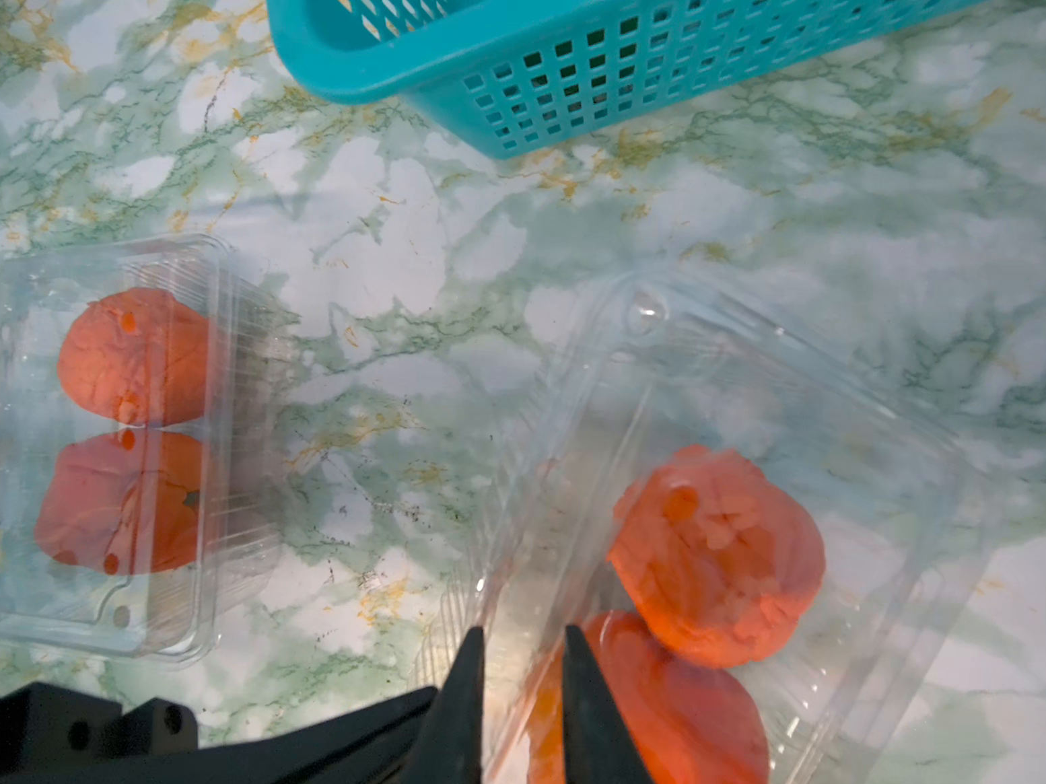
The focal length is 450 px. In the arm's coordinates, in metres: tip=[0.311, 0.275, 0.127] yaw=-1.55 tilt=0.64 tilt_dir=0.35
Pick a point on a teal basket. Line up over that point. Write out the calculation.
Teal basket: at (523, 74)
Spot straight below the gripper: (571, 548)
Offset right in the picture ≈ -0.008 m
Offset up in the picture ≈ 0.165 m
Picture right, in the arm's axes = (cos(yaw), sin(yaw)) = (cos(-1.55), sin(-1.55)) = (0.021, -1.000)
Picture up, in the arm's axes = (-sin(yaw), cos(yaw)) = (1.000, 0.021)
Move = offset right · picture right + offset up · picture up = -0.008 · (0.021, -1.000) + 0.165 · (1.000, 0.021) = (0.165, 0.011) m
Target = tip + move = (0.311, 0.275) + (0.165, 0.011) = (0.476, 0.286) m
Length of the move = √(0.165² + 0.011²) = 0.165 m
Lined up to begin with (within 0.02 m)? 0.165 ≥ 0.02, so no
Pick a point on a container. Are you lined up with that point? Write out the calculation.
Container: at (680, 368)
Spot straight below the gripper: (571, 548)
Offset right in the picture ≈ 0.051 m
Offset up in the picture ≈ 0.077 m
Picture right, in the arm's axes = (cos(yaw), sin(yaw)) = (cos(-1.55), sin(-1.55)) = (0.021, -1.000)
Picture up, in the arm's axes = (-sin(yaw), cos(yaw)) = (1.000, 0.021)
Move = offset right · picture right + offset up · picture up = 0.051 · (0.021, -1.000) + 0.077 · (1.000, 0.021) = (0.078, -0.049) m
Target = tip + move = (0.311, 0.275) + (0.078, -0.049) = (0.389, 0.226) m
Length of the move = √(0.078² + (-0.049)²) = 0.092 m
Lined up (within 0.02 m)? 0.092 ≥ 0.02, so no
